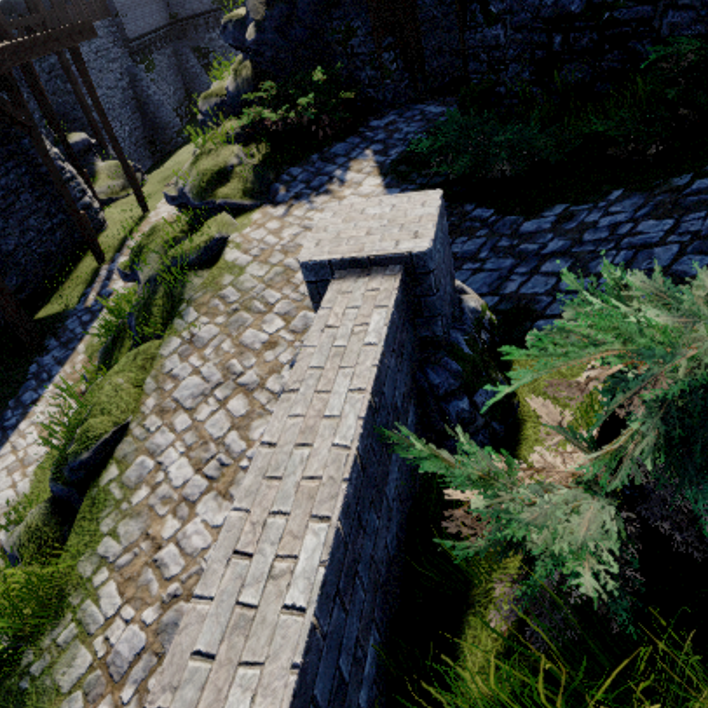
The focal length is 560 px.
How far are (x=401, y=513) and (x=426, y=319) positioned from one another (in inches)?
54.3

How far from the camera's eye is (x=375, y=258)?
385 centimetres

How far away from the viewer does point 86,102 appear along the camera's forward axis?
2452 cm

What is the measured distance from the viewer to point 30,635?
6011mm

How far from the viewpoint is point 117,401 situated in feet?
25.0

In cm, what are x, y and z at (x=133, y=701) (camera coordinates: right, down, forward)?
(-197, 306, 533)

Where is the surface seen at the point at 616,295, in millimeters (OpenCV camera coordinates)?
(1179, -270, 2507)

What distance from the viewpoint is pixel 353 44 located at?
12019 millimetres

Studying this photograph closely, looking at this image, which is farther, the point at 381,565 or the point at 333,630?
the point at 381,565

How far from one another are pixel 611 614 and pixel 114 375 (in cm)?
750

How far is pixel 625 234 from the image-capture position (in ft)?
17.8

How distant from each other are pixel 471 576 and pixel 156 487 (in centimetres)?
462

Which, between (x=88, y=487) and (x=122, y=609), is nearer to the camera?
(x=122, y=609)

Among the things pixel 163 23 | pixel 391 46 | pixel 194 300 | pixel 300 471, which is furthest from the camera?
pixel 163 23

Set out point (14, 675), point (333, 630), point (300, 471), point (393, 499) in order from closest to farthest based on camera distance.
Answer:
1. point (333, 630)
2. point (300, 471)
3. point (393, 499)
4. point (14, 675)

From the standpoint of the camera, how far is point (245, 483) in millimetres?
2628

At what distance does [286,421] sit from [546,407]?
1455 mm

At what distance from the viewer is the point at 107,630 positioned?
5.81 m

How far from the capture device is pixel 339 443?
2.69 m

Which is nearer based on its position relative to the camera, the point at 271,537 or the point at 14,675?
the point at 271,537

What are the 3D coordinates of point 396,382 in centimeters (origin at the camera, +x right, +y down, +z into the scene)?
(26, 16, 349)

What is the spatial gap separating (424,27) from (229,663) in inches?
525

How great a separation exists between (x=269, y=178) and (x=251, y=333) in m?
4.67
